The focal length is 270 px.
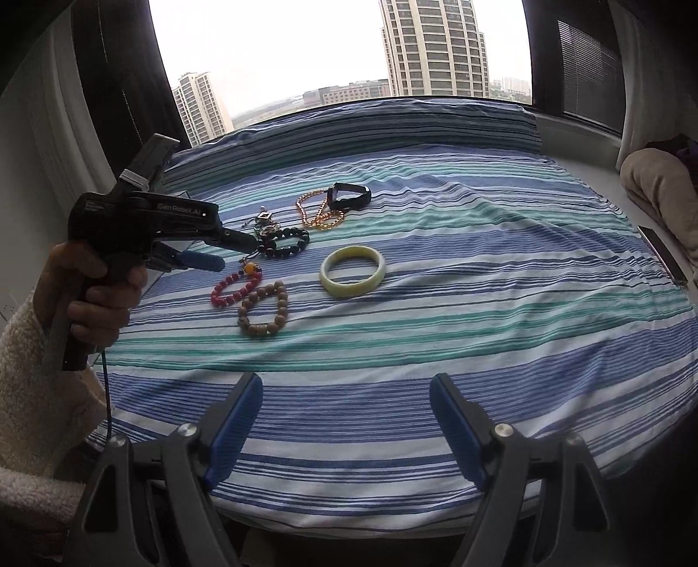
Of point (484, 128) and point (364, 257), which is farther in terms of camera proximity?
point (484, 128)

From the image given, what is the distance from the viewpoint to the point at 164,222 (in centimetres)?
16.2

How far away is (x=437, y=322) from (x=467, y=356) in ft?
0.154

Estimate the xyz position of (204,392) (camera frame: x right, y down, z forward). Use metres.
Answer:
(-0.145, 0.094, 0.236)

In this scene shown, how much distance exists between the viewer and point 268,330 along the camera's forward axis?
10.75 inches

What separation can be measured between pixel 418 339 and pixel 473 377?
6.3cm

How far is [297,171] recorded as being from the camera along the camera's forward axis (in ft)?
2.031

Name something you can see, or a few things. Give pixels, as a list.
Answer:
- red bracelet (235, 284)

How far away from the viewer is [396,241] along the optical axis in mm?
344

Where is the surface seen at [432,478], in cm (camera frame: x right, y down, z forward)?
(6.2, 12.7, 15.3)

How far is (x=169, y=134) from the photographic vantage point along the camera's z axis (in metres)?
0.697

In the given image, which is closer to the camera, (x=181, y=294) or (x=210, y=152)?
(x=181, y=294)

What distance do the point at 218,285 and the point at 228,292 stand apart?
0.095 ft

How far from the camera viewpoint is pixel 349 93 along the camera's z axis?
2.239 ft

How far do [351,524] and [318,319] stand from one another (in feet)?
0.648

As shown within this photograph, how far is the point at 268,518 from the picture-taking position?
149 millimetres

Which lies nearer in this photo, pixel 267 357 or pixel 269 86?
pixel 267 357

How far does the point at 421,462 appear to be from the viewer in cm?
16.4
